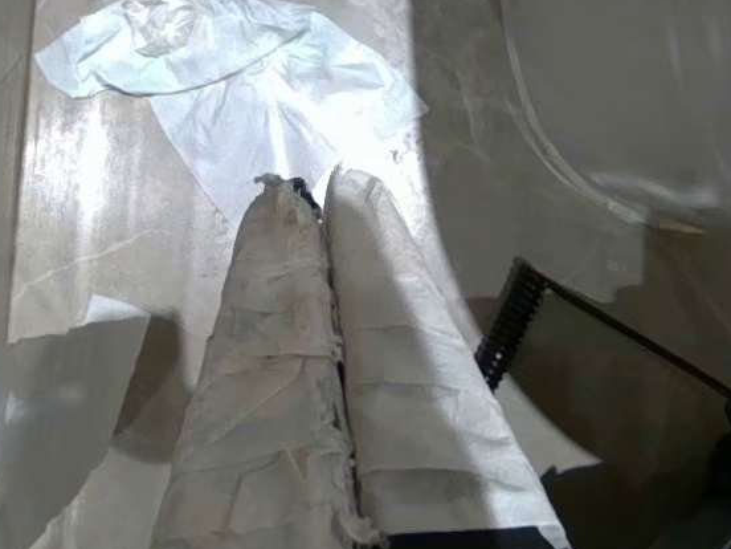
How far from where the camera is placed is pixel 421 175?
24.71 inches

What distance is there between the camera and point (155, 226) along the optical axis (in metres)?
0.604

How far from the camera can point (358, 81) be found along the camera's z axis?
0.621 meters

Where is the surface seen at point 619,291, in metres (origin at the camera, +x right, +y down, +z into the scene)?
(0.175, 0.011, 0.646)

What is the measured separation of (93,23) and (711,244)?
1.533 ft

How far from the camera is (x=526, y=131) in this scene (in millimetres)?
640

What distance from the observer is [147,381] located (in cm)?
60.1

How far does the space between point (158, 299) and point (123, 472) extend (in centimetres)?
12.5

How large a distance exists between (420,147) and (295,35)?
0.119m

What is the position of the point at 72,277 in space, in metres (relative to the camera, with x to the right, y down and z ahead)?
(-0.209, 0.002, 0.594)

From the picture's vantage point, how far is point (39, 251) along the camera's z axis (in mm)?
591

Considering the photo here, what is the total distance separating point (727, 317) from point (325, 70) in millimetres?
334

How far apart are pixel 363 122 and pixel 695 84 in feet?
0.859

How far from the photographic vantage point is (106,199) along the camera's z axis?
599 mm

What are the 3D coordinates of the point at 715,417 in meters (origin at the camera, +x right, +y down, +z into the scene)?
(0.238, 0.098, 0.644)

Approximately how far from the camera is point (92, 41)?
1.945ft

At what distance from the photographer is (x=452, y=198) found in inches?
24.82

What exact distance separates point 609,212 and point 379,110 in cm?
17.9
